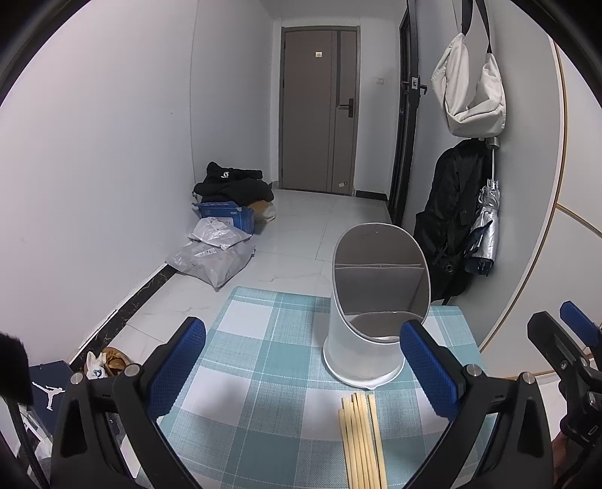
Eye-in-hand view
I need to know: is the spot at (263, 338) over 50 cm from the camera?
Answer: no
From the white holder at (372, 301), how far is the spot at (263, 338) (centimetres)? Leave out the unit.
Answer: 17.1
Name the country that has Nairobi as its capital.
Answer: Nairobi is the capital of Kenya.
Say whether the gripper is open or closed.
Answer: It's open.
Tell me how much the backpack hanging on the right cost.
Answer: Can't tell from the photo.
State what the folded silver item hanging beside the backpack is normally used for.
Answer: Keeping off rain or sun.
